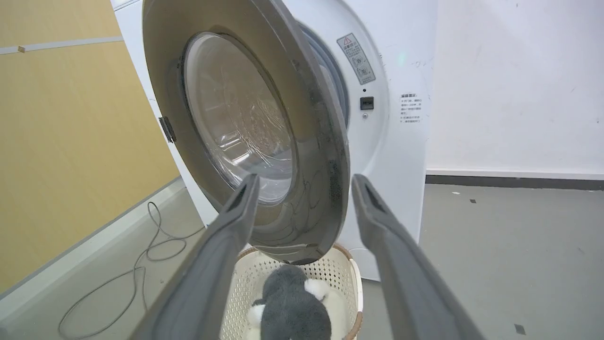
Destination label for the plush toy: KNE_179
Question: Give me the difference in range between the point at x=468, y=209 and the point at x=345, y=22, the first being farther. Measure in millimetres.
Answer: about 435 mm

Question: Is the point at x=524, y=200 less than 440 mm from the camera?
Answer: no

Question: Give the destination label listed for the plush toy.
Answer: KNE_179

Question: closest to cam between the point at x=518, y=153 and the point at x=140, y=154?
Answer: the point at x=518, y=153

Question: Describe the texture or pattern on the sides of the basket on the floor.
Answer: Rows of small holes

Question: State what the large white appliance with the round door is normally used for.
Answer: Washing clothes

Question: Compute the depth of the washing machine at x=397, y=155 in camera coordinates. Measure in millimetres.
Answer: about 402 mm

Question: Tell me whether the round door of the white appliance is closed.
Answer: No, the round door is open.

